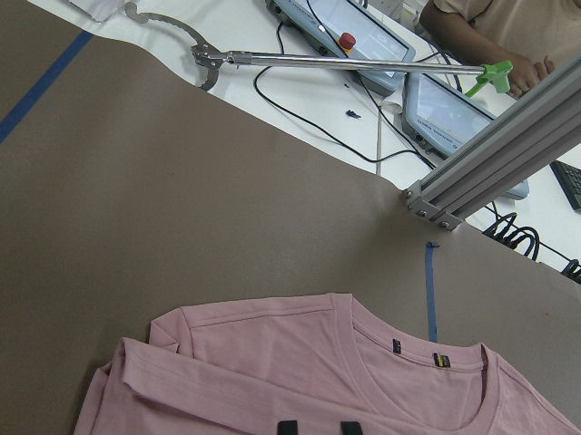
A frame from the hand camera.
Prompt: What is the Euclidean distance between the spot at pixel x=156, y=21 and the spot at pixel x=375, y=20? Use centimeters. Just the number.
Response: 48.9

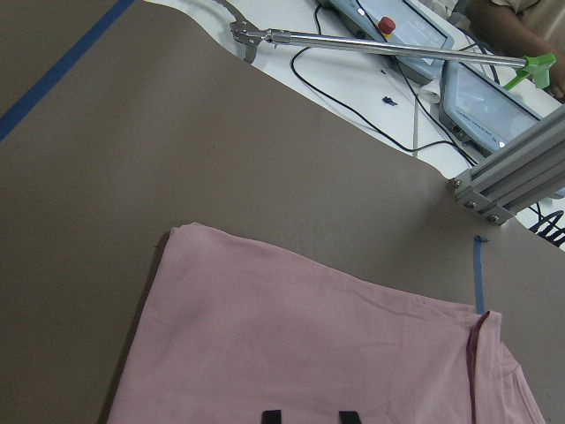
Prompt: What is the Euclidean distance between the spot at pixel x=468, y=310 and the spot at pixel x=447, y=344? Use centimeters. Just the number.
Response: 5.0

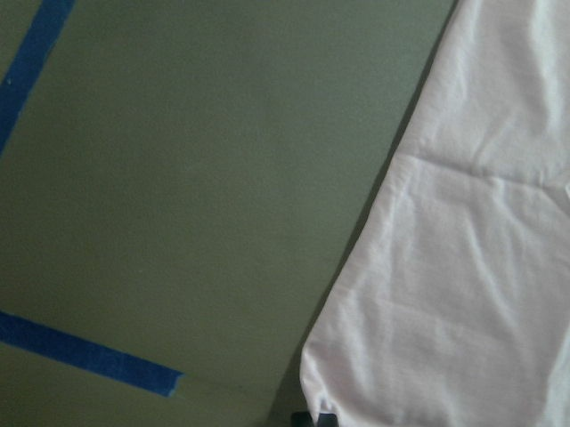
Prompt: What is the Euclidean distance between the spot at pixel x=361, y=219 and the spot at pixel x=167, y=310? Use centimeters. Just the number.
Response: 8.6

